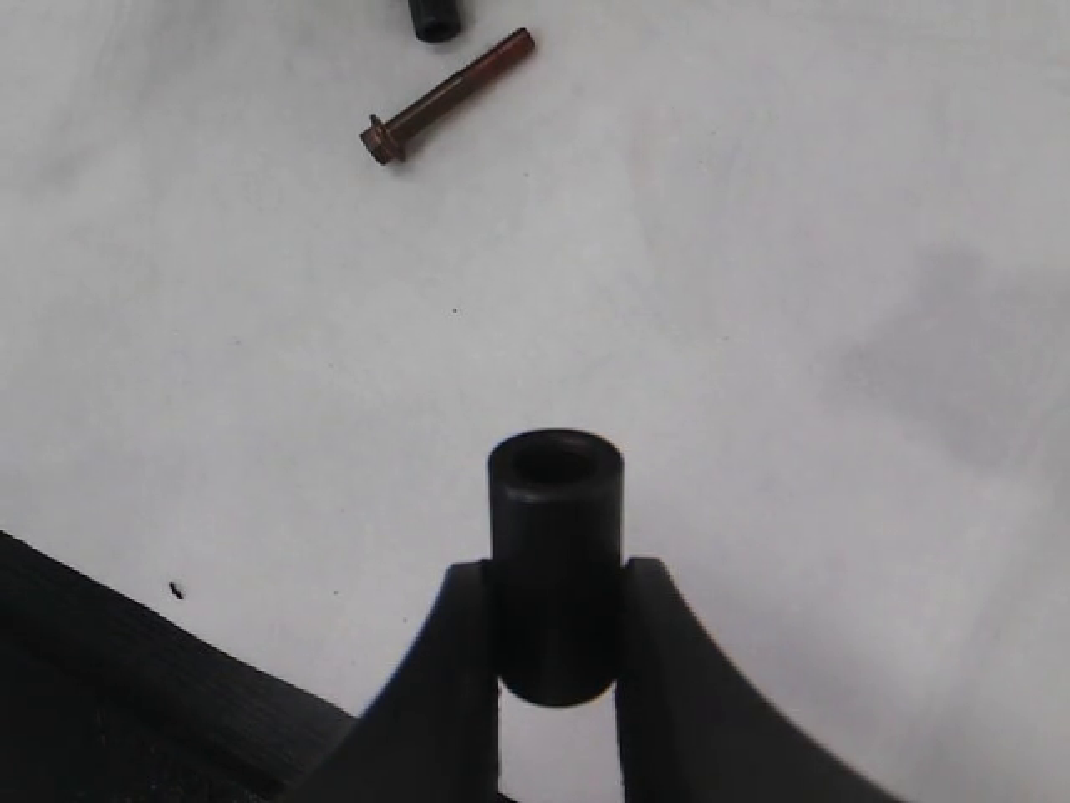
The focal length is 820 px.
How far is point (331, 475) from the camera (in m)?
0.317
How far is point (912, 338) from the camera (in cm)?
26.9
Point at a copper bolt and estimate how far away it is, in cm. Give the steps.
Pixel: (388, 138)
Edge pixels: (367, 149), (529, 55)
Size in the image = √((529 - 367)² + (149 - 55)²) = 187 px
Actual size ≈ 6.7 cm
Distance from the camera = focal length · actual size / size in the image = 820 · 6.7 / 187 = 29.4 cm
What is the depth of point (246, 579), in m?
0.325
